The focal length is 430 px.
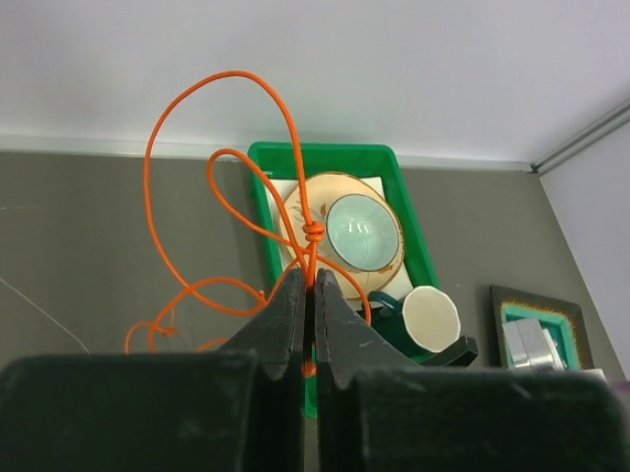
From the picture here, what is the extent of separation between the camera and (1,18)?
40.7 cm

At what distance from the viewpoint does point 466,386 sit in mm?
33

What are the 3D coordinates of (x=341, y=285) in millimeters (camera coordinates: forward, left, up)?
(595, -37, -68)

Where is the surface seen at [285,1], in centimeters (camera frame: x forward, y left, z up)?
(45.6, 3.2, 25.4)

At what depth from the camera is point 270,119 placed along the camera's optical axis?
637 mm

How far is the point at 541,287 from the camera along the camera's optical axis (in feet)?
2.629

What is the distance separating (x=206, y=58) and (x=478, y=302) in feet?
1.853

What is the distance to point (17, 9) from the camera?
1.318 feet

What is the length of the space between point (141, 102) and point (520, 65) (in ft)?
1.799

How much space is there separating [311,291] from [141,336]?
1.483 ft

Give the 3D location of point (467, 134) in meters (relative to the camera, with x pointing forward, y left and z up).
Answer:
(0.792, -0.281, 0.188)

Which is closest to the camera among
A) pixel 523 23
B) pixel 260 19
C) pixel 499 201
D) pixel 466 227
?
pixel 260 19

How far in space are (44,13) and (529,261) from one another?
0.829 metres

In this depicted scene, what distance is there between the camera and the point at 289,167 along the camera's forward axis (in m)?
0.656

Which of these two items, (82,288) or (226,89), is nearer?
(82,288)

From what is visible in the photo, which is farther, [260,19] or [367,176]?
[367,176]

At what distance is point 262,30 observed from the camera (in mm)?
485

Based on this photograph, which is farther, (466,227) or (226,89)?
(466,227)

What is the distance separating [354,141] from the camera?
0.737 m

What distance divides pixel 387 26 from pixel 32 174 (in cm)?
48.2

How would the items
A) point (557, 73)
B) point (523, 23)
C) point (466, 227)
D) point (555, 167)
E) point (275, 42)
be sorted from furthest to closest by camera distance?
point (555, 167), point (466, 227), point (557, 73), point (523, 23), point (275, 42)

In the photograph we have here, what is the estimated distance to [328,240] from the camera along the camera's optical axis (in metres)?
0.565

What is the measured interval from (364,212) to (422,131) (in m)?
0.234
